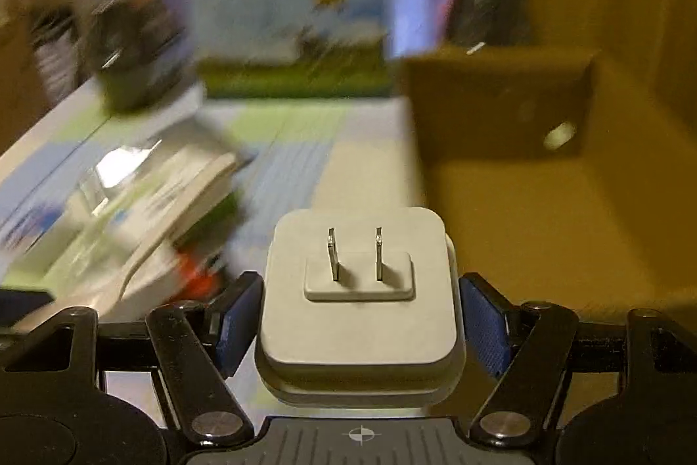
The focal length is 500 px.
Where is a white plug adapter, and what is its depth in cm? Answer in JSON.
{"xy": [356, 328], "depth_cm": 11.4}
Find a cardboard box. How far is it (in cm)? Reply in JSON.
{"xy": [567, 188], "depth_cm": 48.3}
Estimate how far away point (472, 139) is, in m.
0.514
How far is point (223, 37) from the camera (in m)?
0.641
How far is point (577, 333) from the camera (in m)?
0.086
